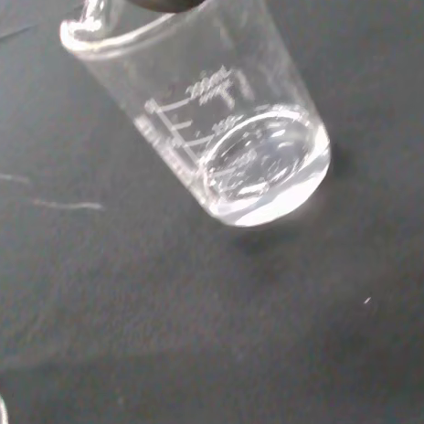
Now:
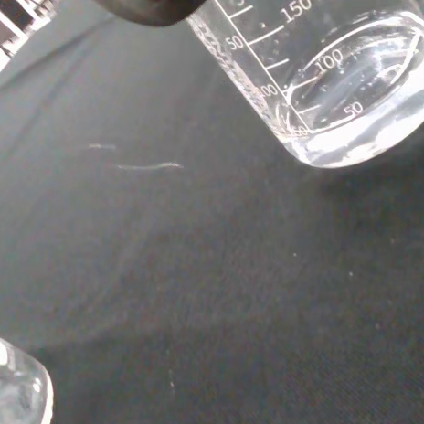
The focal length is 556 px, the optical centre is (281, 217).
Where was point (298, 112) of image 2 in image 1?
[219, 185]
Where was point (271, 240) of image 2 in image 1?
[195, 283]
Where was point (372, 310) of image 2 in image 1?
[278, 341]
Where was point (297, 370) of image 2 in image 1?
[224, 387]
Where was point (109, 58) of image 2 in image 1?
[4, 79]
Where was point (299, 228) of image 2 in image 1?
[218, 274]
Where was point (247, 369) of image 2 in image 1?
[184, 388]
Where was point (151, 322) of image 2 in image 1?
[92, 350]
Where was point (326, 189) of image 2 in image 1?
[238, 242]
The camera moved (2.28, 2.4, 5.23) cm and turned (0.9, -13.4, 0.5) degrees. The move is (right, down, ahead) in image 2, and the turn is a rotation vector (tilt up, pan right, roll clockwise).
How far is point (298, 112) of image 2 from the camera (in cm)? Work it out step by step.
Match in image 1: (219, 185)
Lens distortion: small
Corrected for the turn = (219, 185) rotated by (-0.9, 13.4, -0.5) degrees = (349, 194)
Shift in y = 194 − 112 = 82 px
Pixels from centre = 194 − 217 = -23 px
Depth = (focal length × move down − pixels from centre × move ahead) ÷ shift = (556 × 2.4 − (-23) × 5.23) ÷ 82 = (1334.4 − (-120.29)) ÷ 82 = 1454.69 ÷ 82 = 17.7 cm
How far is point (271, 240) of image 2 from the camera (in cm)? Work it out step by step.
Match in image 1: (195, 283)
Lens distortion: small
Corrected for the turn = (195, 283) rotated by (-0.9, 13.4, -0.5) degrees = (326, 291)
Shift in x = 326 − 271 = 55 px
Pixels from centre = 326 − 281 = 45 px
Depth = (focal length × move right − pixels from centre × move ahead) ÷ shift = (556 × 2.28 − 45 × 5.23) ÷ 55 = (1267.68 − 235.35) ÷ 55 = 1032.33 ÷ 55 = 18.8 cm
